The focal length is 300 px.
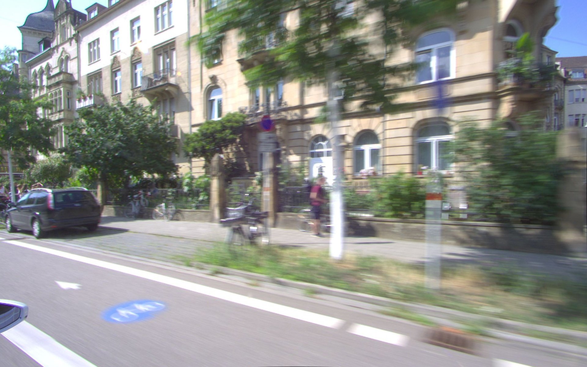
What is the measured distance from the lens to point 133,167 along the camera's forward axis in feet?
47.9

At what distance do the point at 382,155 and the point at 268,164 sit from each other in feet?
20.6

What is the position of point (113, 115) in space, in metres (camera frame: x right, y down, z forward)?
(-8.37, -3.30, 13.92)

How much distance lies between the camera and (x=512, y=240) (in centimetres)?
661

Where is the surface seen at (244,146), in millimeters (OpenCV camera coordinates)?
(-2998, -2508, 18208)

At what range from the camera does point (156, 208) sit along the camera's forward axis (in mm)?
13277

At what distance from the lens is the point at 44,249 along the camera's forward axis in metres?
7.67

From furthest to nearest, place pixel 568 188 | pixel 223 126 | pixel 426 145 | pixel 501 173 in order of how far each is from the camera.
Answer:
pixel 223 126, pixel 426 145, pixel 501 173, pixel 568 188

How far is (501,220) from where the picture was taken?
23.3 ft

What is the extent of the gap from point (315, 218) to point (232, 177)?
10.1 metres

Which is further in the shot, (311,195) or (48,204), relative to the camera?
(48,204)

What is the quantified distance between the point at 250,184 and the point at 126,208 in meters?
6.13

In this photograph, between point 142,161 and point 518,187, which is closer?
point 518,187

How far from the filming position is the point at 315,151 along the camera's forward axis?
16.0 m

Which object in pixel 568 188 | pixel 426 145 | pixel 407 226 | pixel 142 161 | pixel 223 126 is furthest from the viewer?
pixel 223 126

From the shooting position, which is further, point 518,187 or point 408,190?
point 408,190

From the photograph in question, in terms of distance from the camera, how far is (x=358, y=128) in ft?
47.6

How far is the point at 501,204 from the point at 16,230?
613 inches

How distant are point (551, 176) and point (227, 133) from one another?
1337 centimetres

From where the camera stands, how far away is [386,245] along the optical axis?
7311 millimetres

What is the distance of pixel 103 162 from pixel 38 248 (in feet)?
24.8

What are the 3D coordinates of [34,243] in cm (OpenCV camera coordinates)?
(-757, 153, 877)

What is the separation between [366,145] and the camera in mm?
14587
